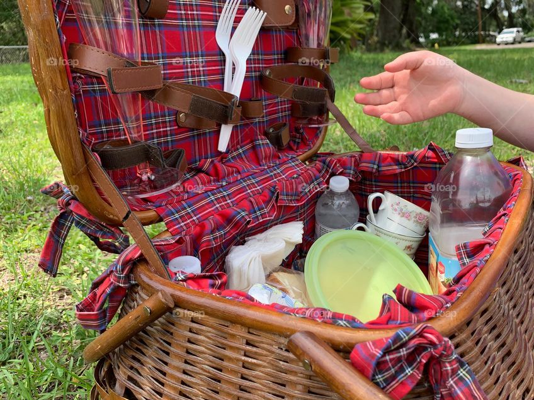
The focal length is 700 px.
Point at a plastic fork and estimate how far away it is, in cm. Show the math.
Position in the image: (241, 59)
Opposite edges: (221, 151), (252, 7)
Size in pixels = √((252 − 221)² + (151 − 7)²) = 147 px
True size ≈ 17.2 cm
Distance from the camera = focal length × true size / size in pixels = 700 × 17.2 / 147 = 81.9 cm
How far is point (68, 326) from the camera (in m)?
0.913
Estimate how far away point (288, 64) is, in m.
0.870
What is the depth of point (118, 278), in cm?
62.5
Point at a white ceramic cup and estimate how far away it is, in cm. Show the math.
Position in the image: (393, 237)
Opposite edges: (355, 223), (418, 246)
Size in pixels = √((418 − 355)² + (246 − 223)²) = 67 px
True size ≈ 8.3 cm
Distance from the camera = focal length × true size / size in pixels = 700 × 8.3 / 67 = 86.7 cm
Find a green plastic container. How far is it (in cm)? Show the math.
Position in the image: (358, 272)
Opposite edges: (304, 271), (425, 277)
Size in pixels = √((425 − 304)² + (277 − 271)²) = 121 px
True size ≈ 13.6 cm
Distance from the camera = focal length × true size / size in pixels = 700 × 13.6 / 121 = 78.7 cm
